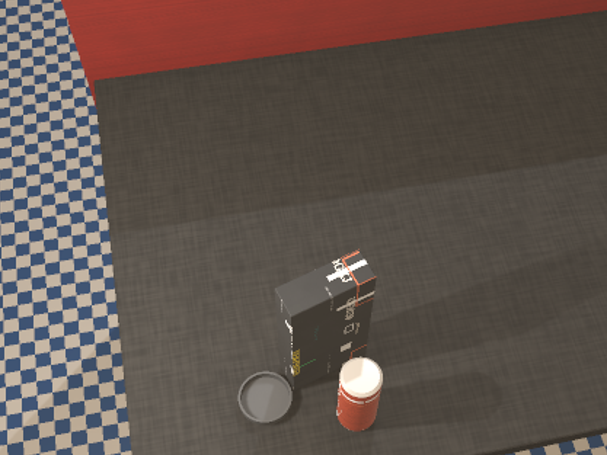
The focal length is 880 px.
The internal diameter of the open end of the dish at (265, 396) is 7 centimetres.
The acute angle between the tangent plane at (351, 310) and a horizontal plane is 90 deg.
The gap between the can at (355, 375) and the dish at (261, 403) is 6 centimetres.
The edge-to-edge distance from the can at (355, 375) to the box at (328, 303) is 4 centimetres.
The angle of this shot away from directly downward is 32 deg.
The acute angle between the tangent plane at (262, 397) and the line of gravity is 90 deg.
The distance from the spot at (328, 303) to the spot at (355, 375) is 11 centimetres.
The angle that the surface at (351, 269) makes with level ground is 0 deg.
